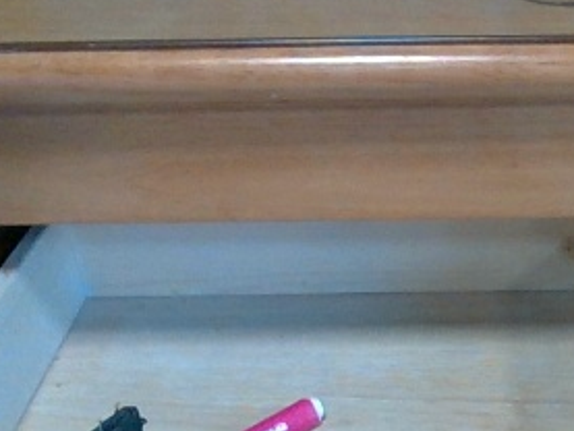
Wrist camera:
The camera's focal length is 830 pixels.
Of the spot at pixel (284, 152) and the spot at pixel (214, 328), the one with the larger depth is the spot at pixel (214, 328).
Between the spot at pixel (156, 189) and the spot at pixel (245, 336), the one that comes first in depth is the spot at pixel (156, 189).
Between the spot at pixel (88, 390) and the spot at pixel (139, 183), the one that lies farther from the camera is the spot at pixel (88, 390).
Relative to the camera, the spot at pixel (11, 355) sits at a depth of 0.447 m.
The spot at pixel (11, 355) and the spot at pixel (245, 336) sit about 0.129 m from each other.
